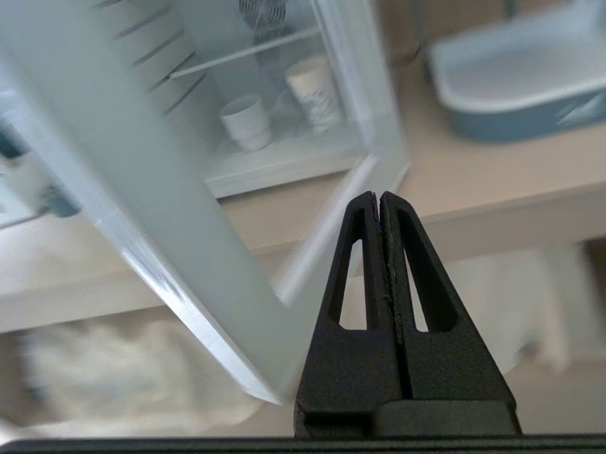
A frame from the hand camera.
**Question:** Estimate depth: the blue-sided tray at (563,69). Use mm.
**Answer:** around 661 mm

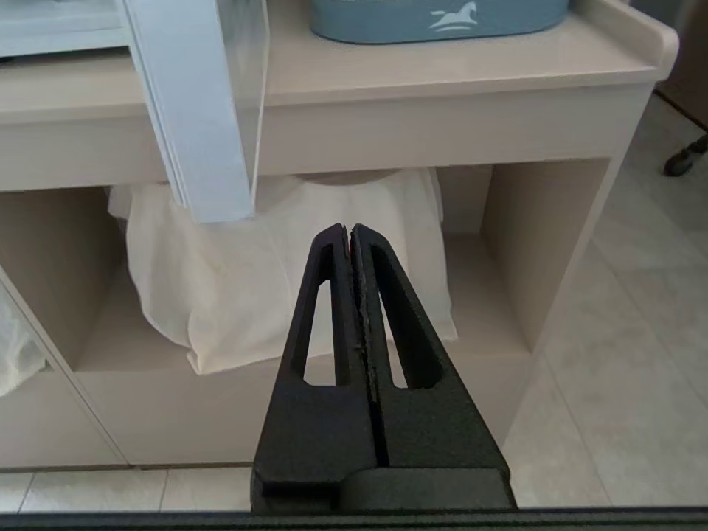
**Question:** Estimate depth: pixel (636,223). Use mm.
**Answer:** around 1763 mm

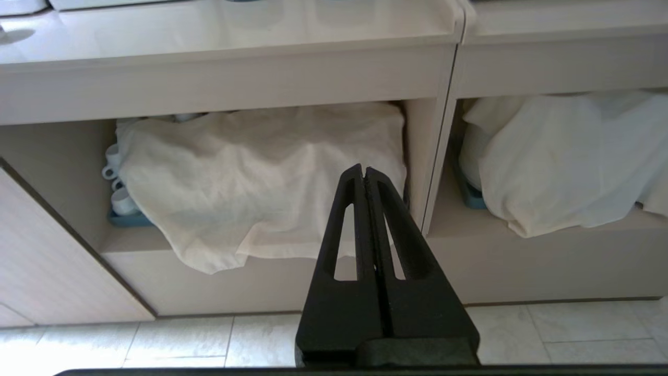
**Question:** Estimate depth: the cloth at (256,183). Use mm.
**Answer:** around 816 mm

